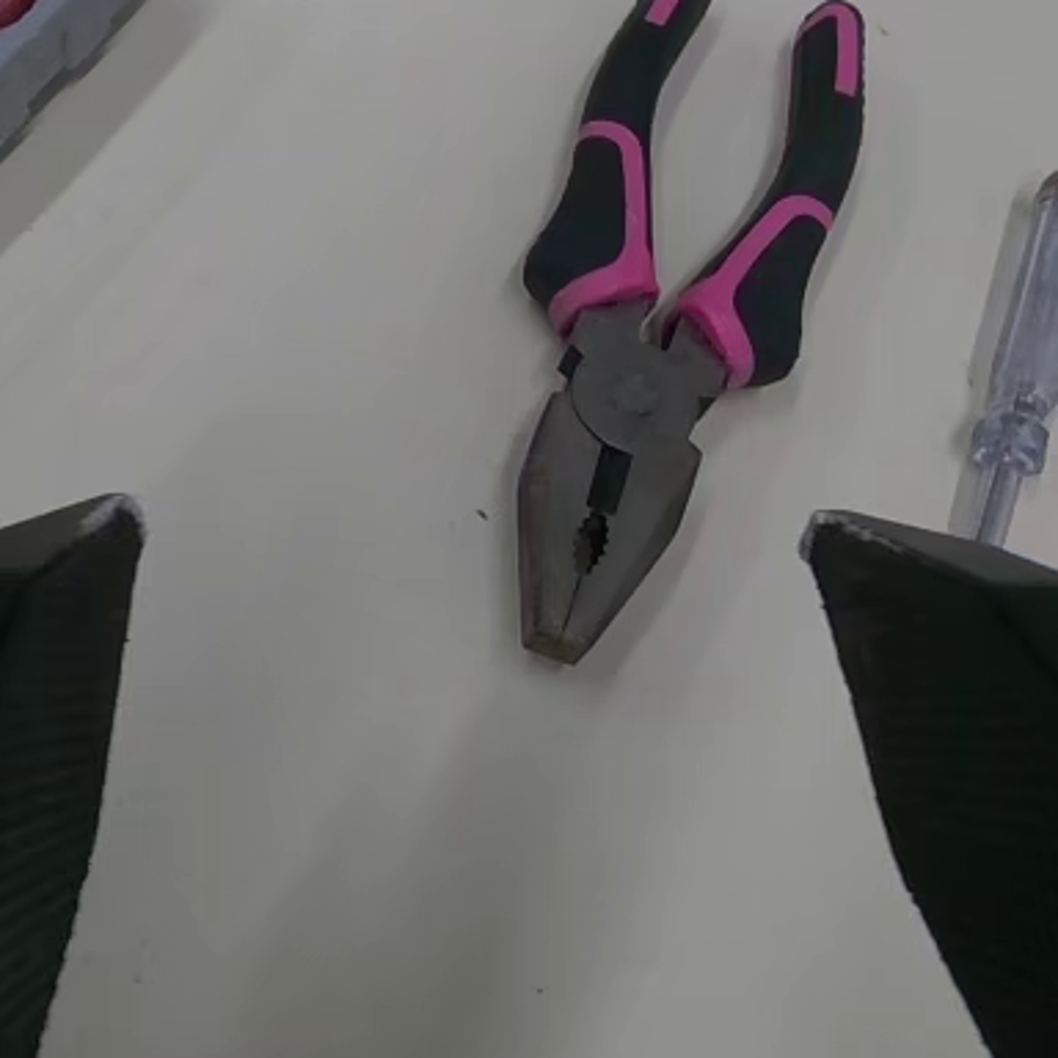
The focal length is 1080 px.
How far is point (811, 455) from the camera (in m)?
0.193
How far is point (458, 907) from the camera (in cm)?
15.7
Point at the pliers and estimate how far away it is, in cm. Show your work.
Pixel: (607, 475)
Endpoints: (525, 269), (792, 364)
Span in pixels = sqrt((792 - 525)**2 + (364 - 269)**2) = 283 px
Actual span ~ 5.0 cm
Depth = focal length * actual span / span in pixels = 1080 * 5.0 / 283 = 19.1 cm
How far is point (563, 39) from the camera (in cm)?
23.1
